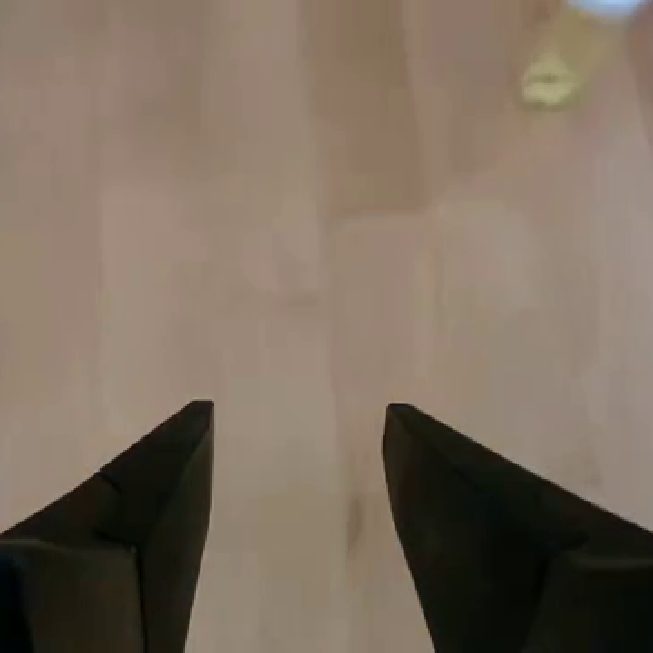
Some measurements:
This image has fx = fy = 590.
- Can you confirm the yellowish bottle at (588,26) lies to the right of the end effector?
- yep
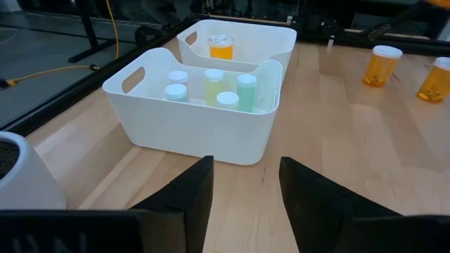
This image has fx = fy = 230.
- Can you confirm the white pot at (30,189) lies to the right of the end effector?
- nope
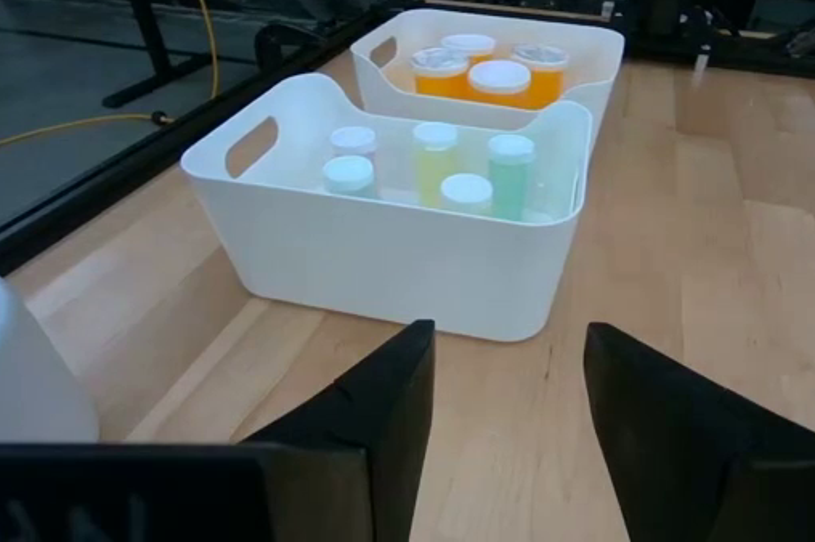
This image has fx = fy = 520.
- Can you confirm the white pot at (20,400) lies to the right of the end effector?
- nope
